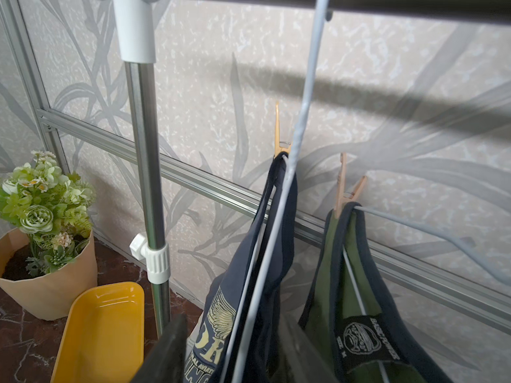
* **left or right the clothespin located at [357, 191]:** Right
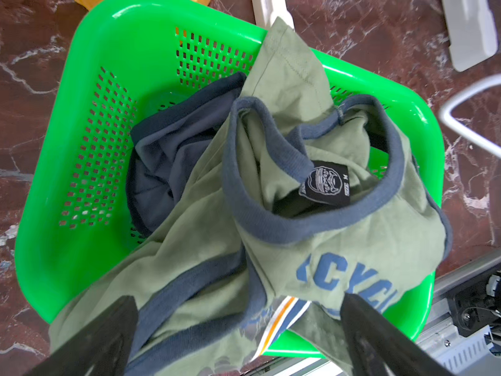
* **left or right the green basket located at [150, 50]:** Left
